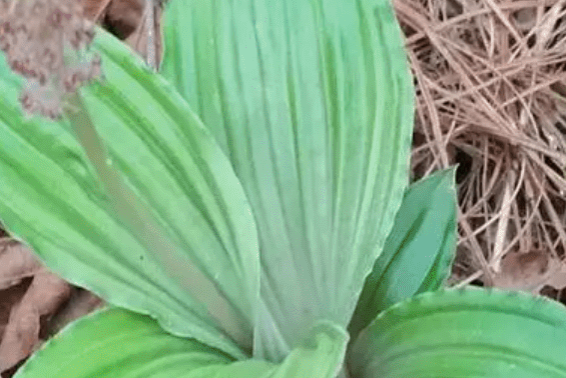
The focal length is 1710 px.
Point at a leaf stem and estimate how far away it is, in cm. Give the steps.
Location: (152, 230)
Edges: (66, 103), (249, 351)
Span in pixels = √((249 − 66)² + (351 − 103)²) = 308 px
True span ≈ 6.8 cm
Distance = focal length × true span ÷ span in pixels = 1710 × 6.8 ÷ 308 = 37.8 cm
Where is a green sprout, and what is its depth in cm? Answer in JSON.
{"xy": [227, 264], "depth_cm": 40.0}
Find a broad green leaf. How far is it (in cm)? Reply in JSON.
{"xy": [295, 83], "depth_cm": 40.6}
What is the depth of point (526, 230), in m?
0.464
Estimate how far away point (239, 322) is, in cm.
40.6
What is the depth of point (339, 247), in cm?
40.4
